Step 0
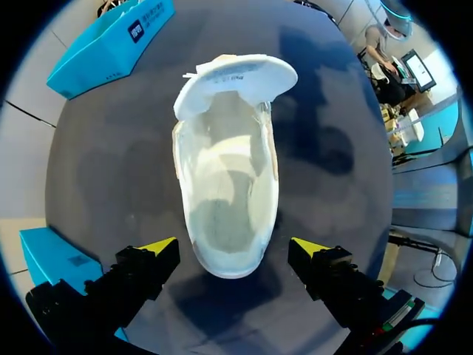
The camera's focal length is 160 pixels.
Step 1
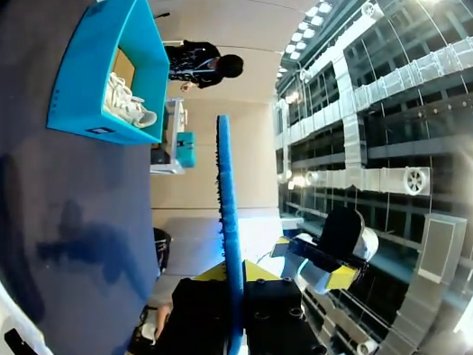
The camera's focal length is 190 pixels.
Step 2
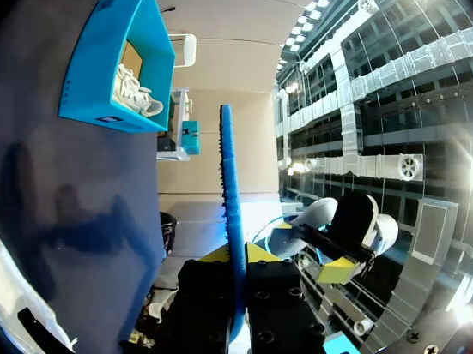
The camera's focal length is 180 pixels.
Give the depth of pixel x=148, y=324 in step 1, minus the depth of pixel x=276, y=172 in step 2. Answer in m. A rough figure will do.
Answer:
-1.10 m.
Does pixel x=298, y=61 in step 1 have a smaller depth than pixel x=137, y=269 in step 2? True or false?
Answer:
False.
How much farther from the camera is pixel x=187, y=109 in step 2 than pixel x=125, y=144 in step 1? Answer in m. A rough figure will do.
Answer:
1.44 m.
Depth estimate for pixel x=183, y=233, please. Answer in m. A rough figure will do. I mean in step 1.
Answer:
2.14 m.
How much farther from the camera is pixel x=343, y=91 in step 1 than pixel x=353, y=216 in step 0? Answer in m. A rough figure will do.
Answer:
3.62 m.
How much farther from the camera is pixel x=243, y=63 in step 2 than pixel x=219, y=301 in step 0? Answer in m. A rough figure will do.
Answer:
1.92 m.
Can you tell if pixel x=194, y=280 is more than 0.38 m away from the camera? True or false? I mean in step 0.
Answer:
False.
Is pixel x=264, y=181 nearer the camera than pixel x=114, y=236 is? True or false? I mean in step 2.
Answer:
False.
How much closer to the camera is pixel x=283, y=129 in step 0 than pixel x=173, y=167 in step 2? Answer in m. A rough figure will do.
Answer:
2.02 m.
